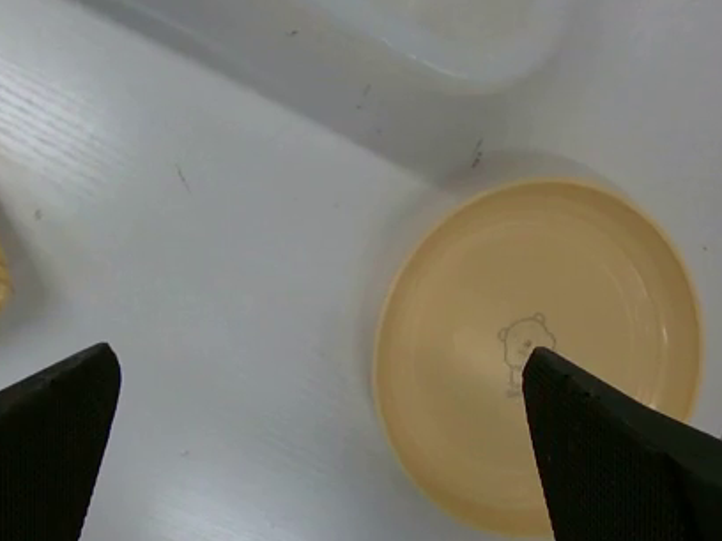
| camera depth of the spot at (144, 446) | 351 mm. |
| the spot at (140, 75) or the spot at (570, 138) farther away | The spot at (570, 138). |
| line length the spot at (570, 297) to the spot at (144, 446) | 248 mm. |
| depth reading for the spot at (570, 297) | 403 mm. |
